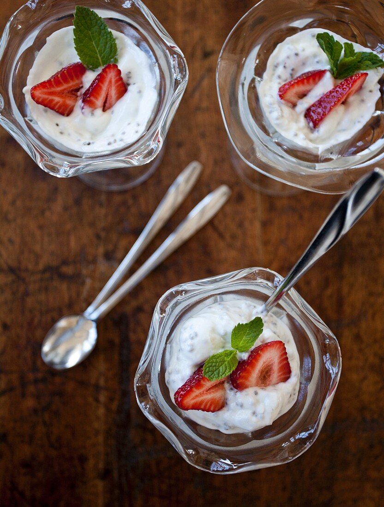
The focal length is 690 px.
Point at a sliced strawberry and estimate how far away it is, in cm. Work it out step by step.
Position in the image: (334, 98)
Endpoints: (307, 120), (367, 72)
Size in pixels = sqrt((367 - 307)^2 + (120 - 72)^2) = 77 px
Real size: about 4.2 cm
Distance from the camera = focal length * real size / size in pixels = 690 * 4.2 / 77 = 37.6 cm
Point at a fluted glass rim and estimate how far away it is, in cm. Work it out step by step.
Position in the image: (175, 429)
Endpoints: (180, 453), (271, 270)
Size in pixels = sqrt((271 - 180)^2 + (453 - 270)^2) = 204 px
Real size: about 10.6 cm
Distance from the camera = focal length * real size / size in pixels = 690 * 10.6 / 204 = 35.9 cm
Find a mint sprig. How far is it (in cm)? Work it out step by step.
Position in the image: (230, 355)
Endpoints: (207, 378), (261, 318)
Size in pixels = sqrt((261 - 207)^2 + (378 - 318)^2) = 81 px
Real size: about 4.0 cm
Distance from the camera = focal length * real size / size in pixels = 690 * 4.0 / 81 = 34.1 cm
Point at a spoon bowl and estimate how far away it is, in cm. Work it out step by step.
Position in the image: (69, 341)
Endpoints: (46, 363), (93, 320)
Size in pixels = sqrt((93 - 46)^2 + (363 - 320)^2) = 64 px
Real size: about 3.8 cm
Distance from the camera = focal length * real size / size in pixels = 690 * 3.8 / 64 = 41.0 cm
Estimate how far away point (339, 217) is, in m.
0.318
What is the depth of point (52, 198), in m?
0.417
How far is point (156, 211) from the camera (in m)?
0.415
